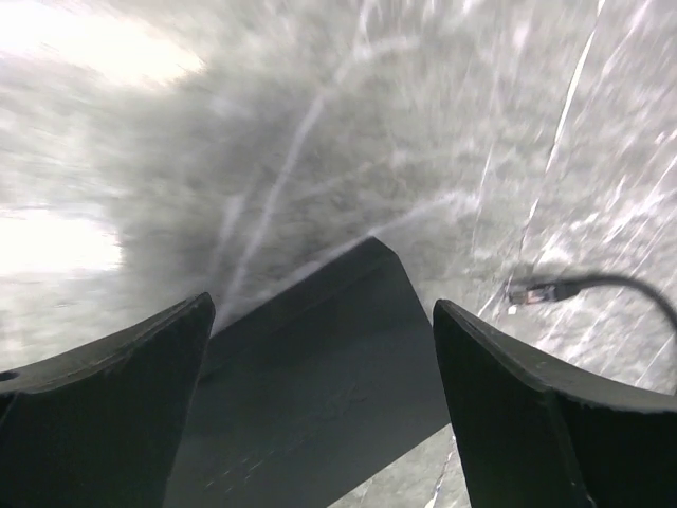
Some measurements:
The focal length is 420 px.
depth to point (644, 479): 51 mm
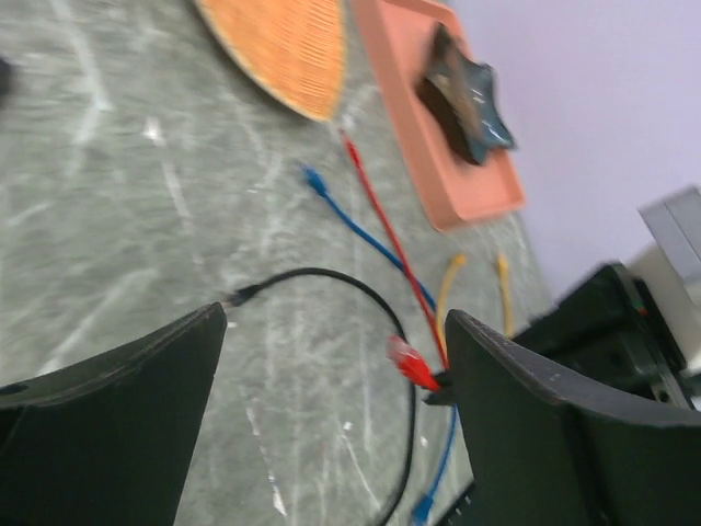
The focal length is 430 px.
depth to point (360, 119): 513 mm
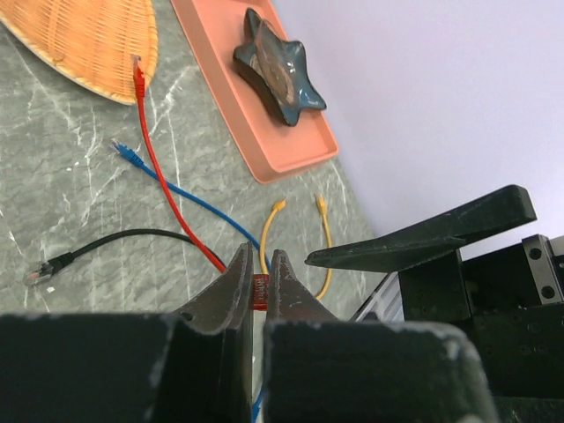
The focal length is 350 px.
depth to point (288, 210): 577 mm
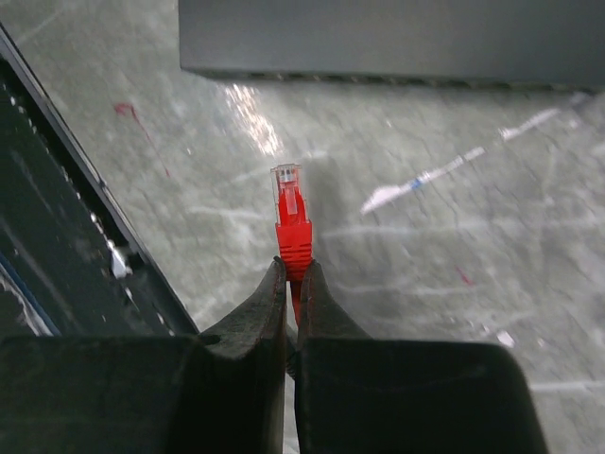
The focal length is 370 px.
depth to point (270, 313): 92 mm
